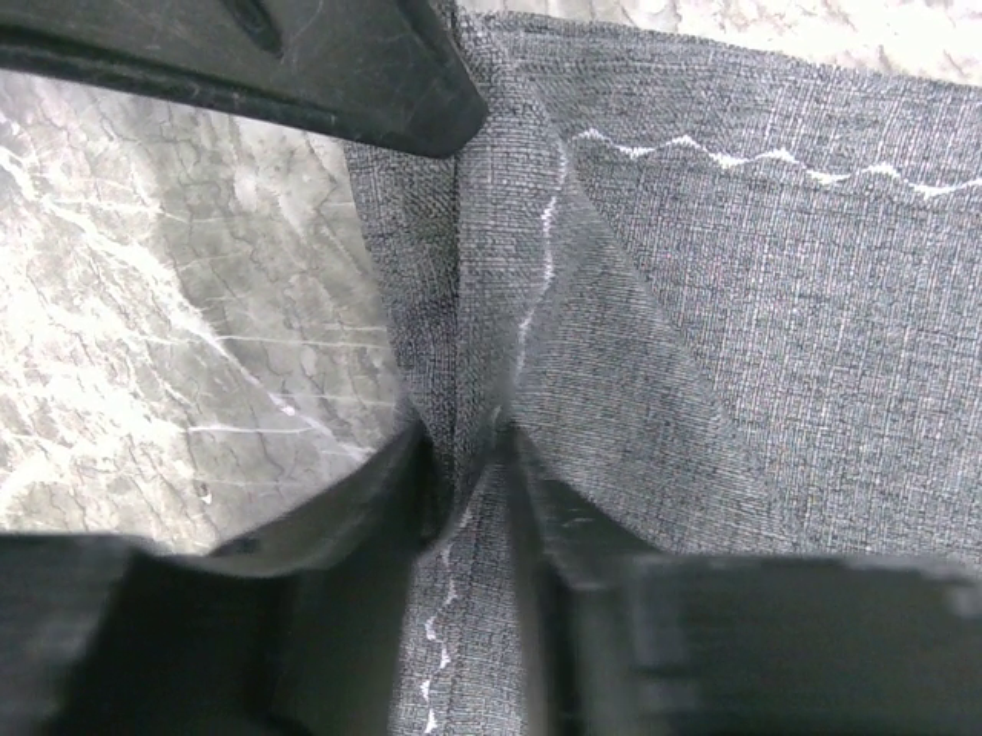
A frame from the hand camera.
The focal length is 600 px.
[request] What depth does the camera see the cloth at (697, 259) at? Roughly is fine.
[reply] 14 cm.
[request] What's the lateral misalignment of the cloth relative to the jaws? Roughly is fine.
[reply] 6 cm to the right.
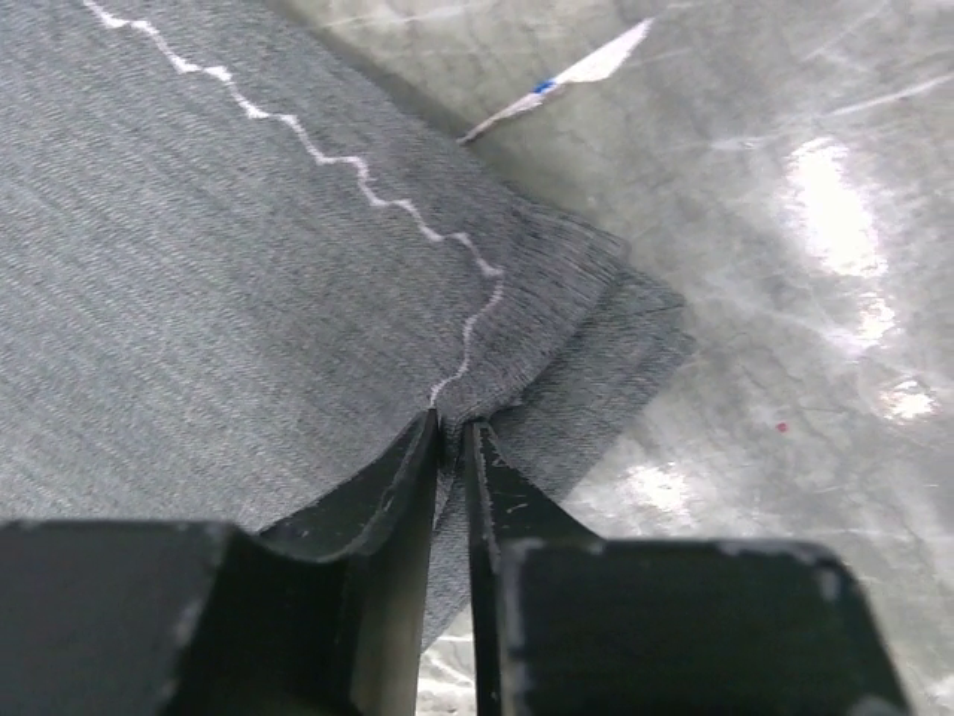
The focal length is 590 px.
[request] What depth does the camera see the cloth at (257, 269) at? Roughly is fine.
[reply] 16 cm.
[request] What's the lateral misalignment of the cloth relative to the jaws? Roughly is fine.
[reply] 6 cm to the left.
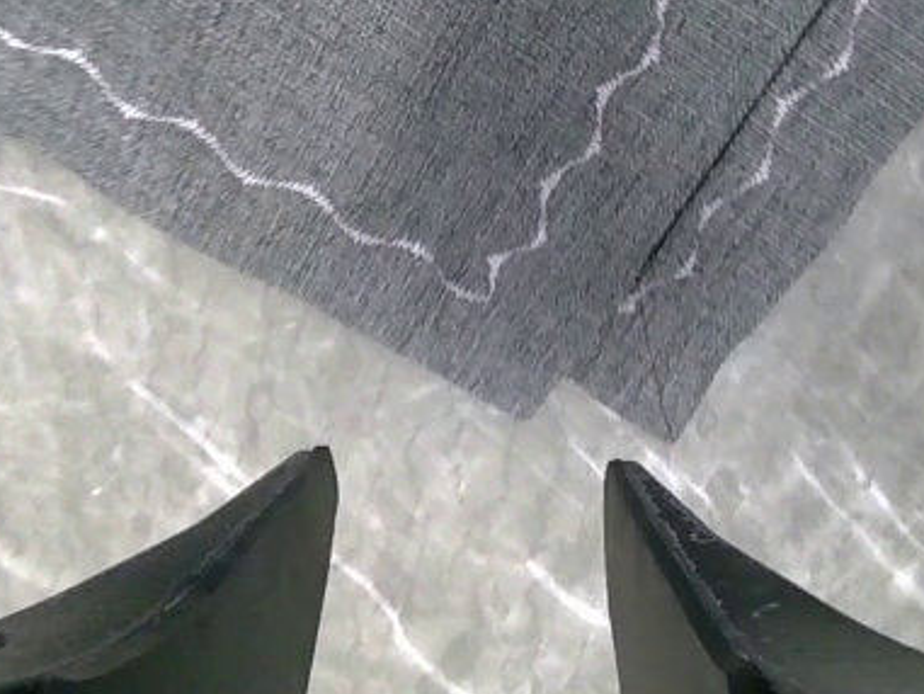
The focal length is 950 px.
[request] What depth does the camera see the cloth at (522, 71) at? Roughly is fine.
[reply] 17 cm.
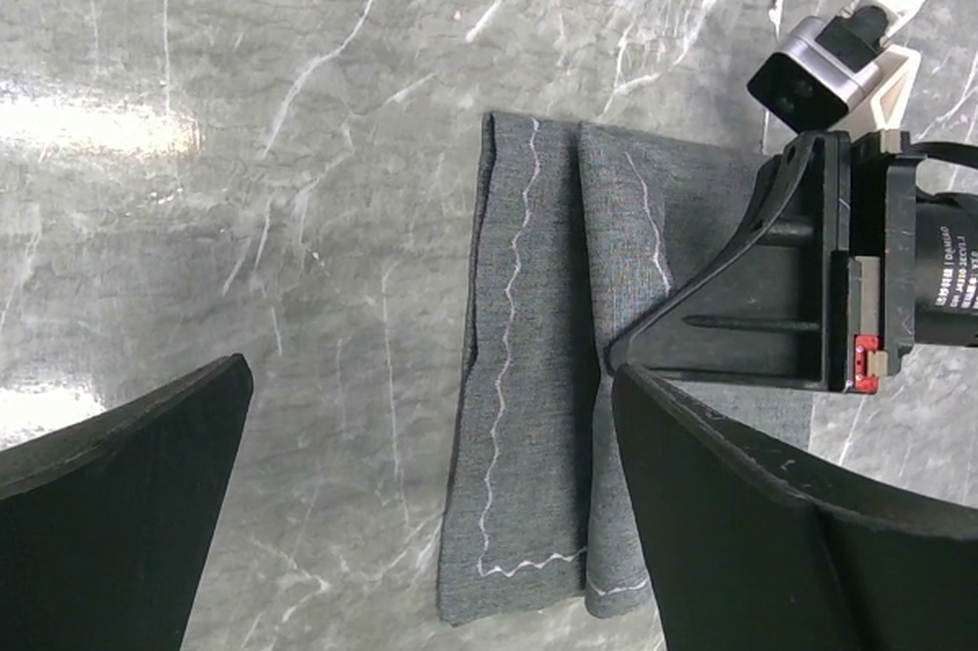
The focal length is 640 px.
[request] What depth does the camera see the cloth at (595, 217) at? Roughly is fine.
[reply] 28 cm.
